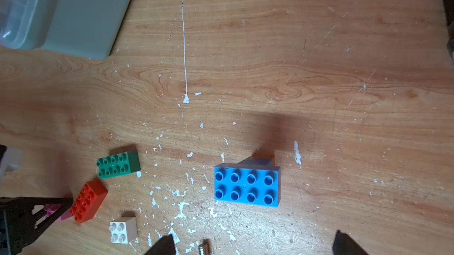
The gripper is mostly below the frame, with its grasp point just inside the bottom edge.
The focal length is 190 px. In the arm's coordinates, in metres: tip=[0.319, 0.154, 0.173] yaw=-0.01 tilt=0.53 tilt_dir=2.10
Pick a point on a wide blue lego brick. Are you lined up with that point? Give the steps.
Wide blue lego brick: pixel (245, 184)
Spot straight below the gripper: (283, 191)
Gap right in the image ~ -0.035 m
Gap up in the image ~ 0.006 m
Image right, in the arm's axes = (cos(yaw), sin(yaw)) = (cos(-0.01), sin(-0.01)) = (1.000, -0.010)
Image up, in the arm's axes = (-sin(yaw), cos(yaw)) = (0.010, 1.000)
Move = gap right * image right + gap up * image up = -0.035 * (1.000, -0.010) + 0.006 * (0.010, 1.000) = (-0.035, 0.006) m
Target = tip + move = (0.319, 0.154) + (-0.035, 0.006) = (0.284, 0.160) m
Length of the move = sqrt((-0.035)**2 + 0.006**2) = 0.036 m
Lined up (within 0.02 m)? 0.036 >= 0.02, so no
